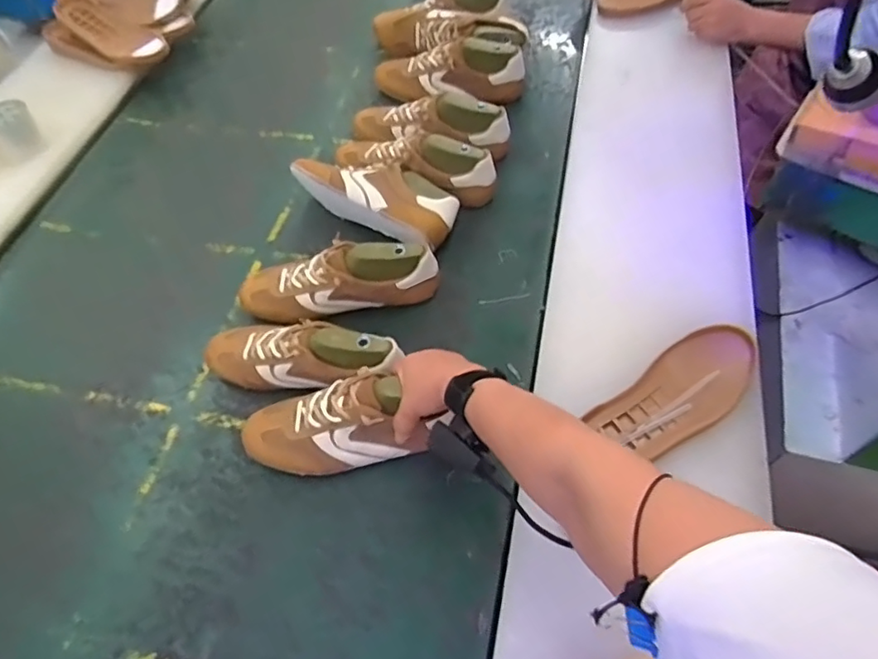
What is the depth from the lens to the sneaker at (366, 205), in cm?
86.8
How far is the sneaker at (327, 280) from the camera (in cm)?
77.2
